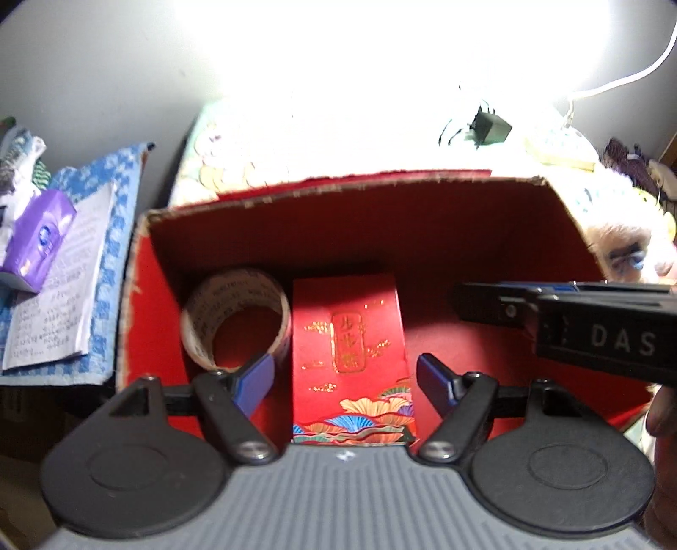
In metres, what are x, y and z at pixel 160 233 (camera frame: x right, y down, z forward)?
(-0.118, -0.030, 0.170)

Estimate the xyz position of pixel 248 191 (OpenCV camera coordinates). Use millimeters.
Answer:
(-60, -54, 177)

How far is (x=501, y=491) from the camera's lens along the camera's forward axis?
45mm

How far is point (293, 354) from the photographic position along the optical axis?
0.210m

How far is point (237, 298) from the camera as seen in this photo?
10.06 inches

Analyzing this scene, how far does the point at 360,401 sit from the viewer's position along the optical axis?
197 millimetres

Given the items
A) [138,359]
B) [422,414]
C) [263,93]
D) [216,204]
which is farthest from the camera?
[263,93]

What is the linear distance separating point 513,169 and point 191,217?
17.37 inches

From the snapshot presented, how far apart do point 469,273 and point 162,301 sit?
10.58 inches

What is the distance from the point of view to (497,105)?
0.524m

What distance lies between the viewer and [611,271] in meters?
0.234

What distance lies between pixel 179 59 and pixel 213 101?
0.372 feet

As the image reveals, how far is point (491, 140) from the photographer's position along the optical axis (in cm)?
42.6

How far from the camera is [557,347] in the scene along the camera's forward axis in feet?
0.241

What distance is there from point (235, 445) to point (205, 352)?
196mm

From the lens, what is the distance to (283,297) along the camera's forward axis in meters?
0.214

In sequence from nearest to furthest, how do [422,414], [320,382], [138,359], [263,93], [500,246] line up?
[138,359]
[320,382]
[422,414]
[500,246]
[263,93]

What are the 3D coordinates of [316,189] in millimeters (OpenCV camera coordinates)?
(-19, -54, 178)

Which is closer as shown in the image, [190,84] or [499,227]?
[499,227]

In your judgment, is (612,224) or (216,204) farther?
(612,224)

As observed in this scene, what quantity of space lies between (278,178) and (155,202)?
46.1 centimetres

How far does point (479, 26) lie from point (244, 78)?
0.465 metres

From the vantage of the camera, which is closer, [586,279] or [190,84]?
[586,279]
